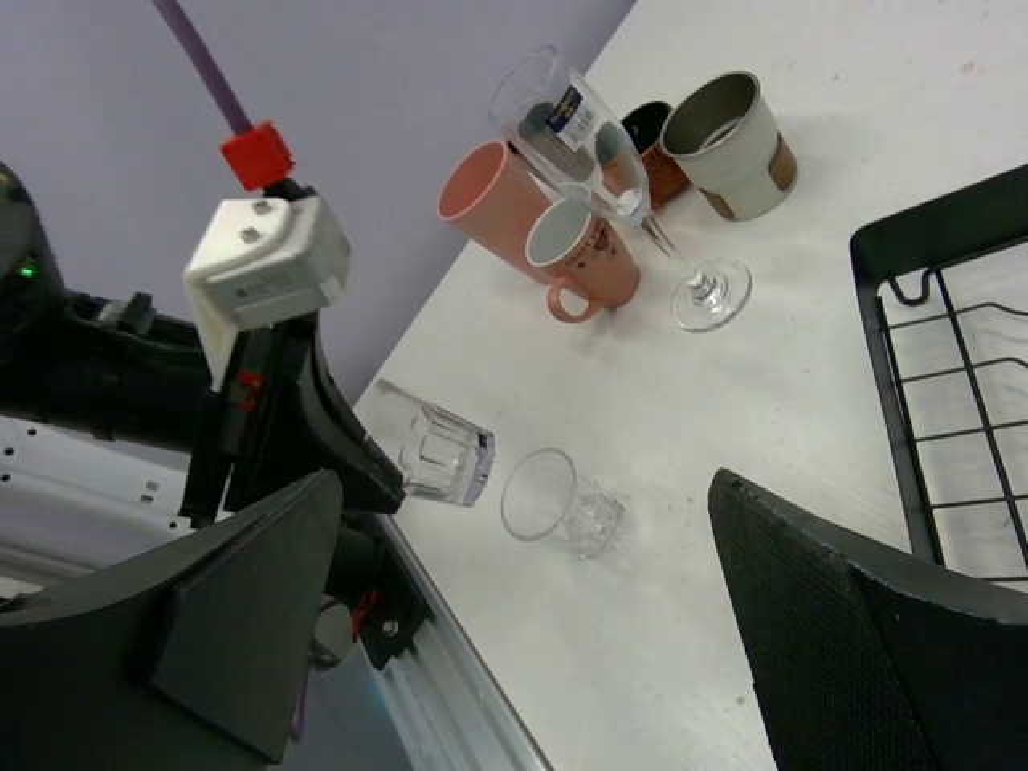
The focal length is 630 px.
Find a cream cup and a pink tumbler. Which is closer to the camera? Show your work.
Cream cup: at (731, 145), depth: about 43.2 cm
Pink tumbler: at (490, 201), depth: about 54.0 cm
Compare the depths: 43.2 < 54.0
Answer: cream cup
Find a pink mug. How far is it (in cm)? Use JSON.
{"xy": [579, 257], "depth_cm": 48.9}
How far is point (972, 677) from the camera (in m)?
0.060
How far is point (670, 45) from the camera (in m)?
0.687
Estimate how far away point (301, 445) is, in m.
0.276
